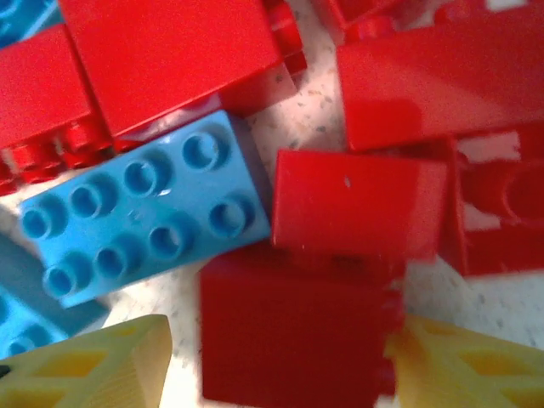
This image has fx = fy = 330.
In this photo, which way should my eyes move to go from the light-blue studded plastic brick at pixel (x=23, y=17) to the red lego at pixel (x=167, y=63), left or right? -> right
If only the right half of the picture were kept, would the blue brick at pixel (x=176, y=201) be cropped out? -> yes
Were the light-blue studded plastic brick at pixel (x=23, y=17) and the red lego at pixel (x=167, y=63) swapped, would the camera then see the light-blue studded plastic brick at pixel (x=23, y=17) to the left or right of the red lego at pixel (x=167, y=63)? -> right
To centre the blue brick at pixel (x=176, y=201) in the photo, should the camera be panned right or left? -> left
